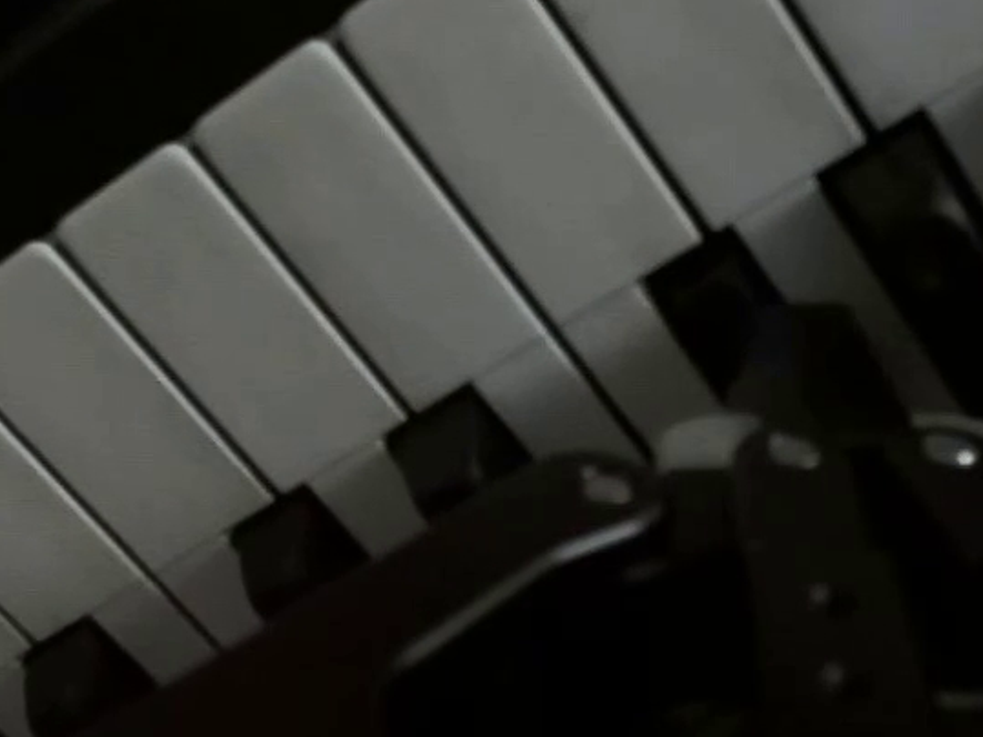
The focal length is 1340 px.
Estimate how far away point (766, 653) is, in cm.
9.1
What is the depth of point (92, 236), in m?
0.17
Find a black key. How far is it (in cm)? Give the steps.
Location: (713, 290)
Edges: (676, 340), (769, 279)
Span in pixels = √((769 - 676)² + (340 - 279)²) = 111 px
Actual span ≈ 1.4 cm
Distance from the camera = focal length · actual span / span in pixels = 1340 · 1.4 / 111 = 16.9 cm
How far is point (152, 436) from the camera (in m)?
0.18
